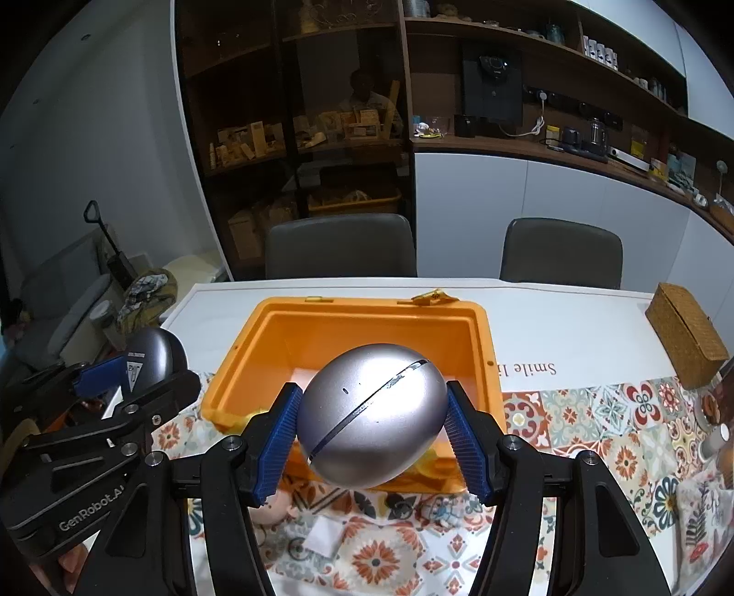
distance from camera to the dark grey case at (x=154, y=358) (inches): 5
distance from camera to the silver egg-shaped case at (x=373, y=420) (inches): 4
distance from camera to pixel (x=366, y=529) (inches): 10
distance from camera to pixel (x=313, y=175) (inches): 50
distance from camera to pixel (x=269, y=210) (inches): 44
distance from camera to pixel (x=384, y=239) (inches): 26
